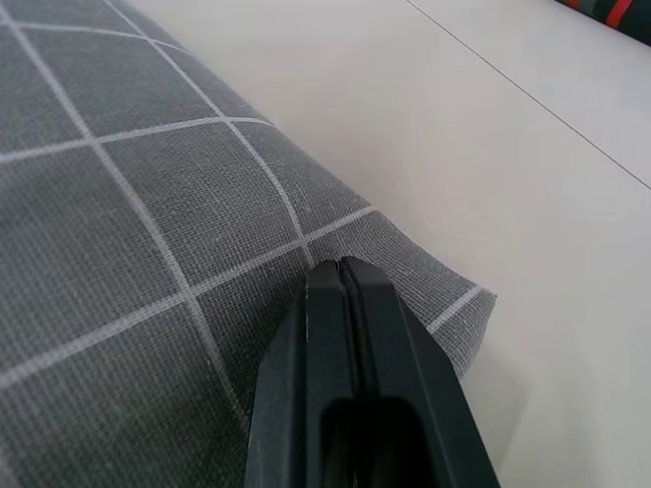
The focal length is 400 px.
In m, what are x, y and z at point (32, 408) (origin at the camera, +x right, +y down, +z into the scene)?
(-0.045, 0.026, 0.062)

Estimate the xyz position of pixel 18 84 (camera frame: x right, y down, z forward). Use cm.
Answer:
(-6.9, -3.7, 9.1)

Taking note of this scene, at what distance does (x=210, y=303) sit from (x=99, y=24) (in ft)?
0.315

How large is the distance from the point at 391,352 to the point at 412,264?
0.175 feet

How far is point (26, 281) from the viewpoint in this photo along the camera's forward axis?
0.070 meters

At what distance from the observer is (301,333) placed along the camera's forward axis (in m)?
0.067

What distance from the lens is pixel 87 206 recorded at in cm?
7.8

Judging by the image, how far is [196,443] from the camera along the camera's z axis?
71 mm

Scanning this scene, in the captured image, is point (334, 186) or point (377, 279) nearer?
point (377, 279)

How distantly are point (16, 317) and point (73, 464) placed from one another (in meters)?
0.026

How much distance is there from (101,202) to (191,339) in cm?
3.2

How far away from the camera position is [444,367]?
0.216 ft

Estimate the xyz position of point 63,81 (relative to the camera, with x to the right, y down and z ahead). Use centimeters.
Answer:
(-6.2, -3.9, 9.6)

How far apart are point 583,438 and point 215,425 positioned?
111mm

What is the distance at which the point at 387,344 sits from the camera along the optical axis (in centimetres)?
6.3

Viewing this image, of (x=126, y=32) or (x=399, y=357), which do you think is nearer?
(x=399, y=357)

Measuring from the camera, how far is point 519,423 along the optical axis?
0.121 metres

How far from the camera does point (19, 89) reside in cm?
9.1

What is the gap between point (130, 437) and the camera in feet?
0.219

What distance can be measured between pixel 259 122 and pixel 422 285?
7.2cm

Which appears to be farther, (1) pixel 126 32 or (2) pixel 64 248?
(1) pixel 126 32
